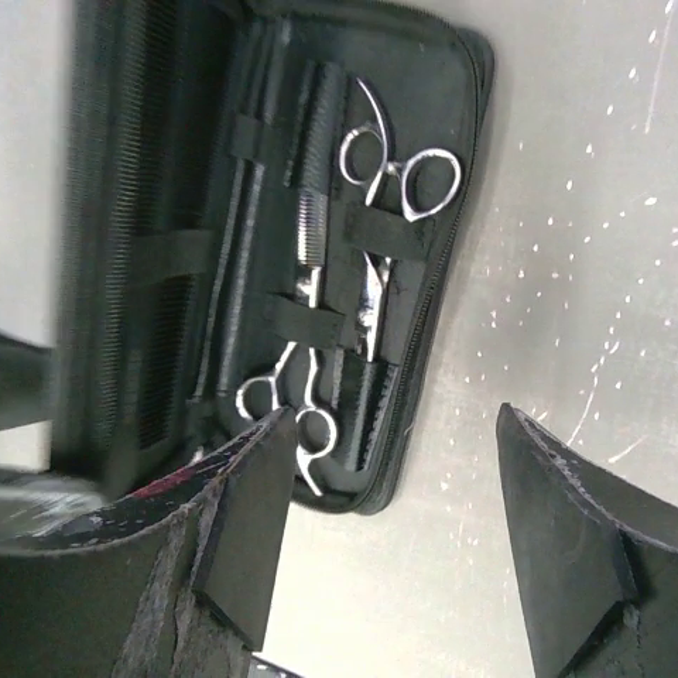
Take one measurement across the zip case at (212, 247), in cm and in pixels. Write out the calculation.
True size ≈ 14.0 cm
Edge pixels: (66, 237), (449, 264)
Apparent size = √((449 − 66)² + (264 − 237)²) = 384 px
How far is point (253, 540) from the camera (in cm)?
10.7
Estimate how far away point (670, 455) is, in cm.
21.9
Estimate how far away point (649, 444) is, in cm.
22.1
